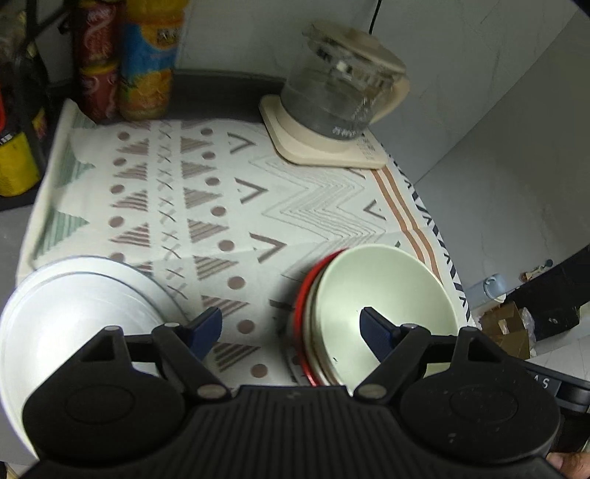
bowls in view: 1
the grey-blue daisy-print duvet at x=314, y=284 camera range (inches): no grey-blue daisy-print duvet visible
Euclidean distance point x=449, y=308 to point x=326, y=70 (inches): 12
